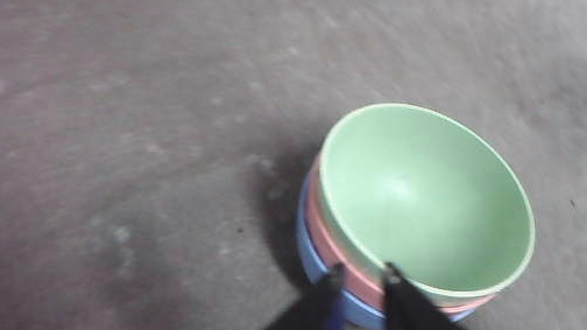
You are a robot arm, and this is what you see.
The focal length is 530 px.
Are the gripper fingertips closer than 0.41 meters to the green bowl located at x=418, y=196? Reply YES or NO.
YES
Robot, is the blue bowl located at x=359, y=313 under 0.3 meters from your finger tips? Reply YES or NO.
YES
